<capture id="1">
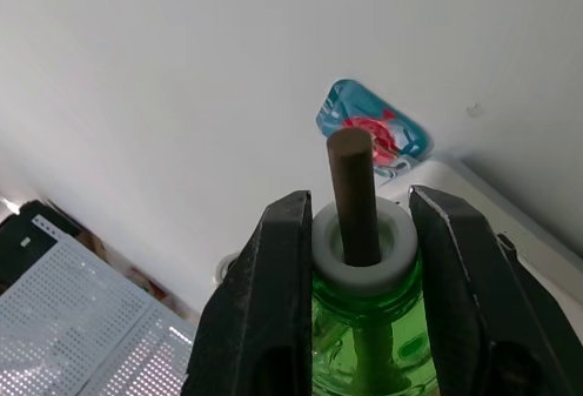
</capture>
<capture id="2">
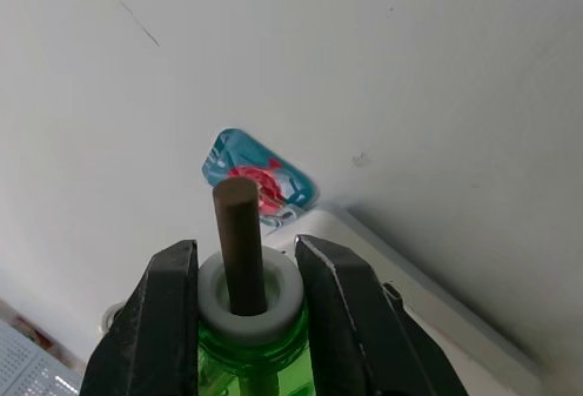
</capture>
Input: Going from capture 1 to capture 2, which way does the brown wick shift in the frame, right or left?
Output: left
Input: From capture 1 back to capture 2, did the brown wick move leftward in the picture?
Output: yes
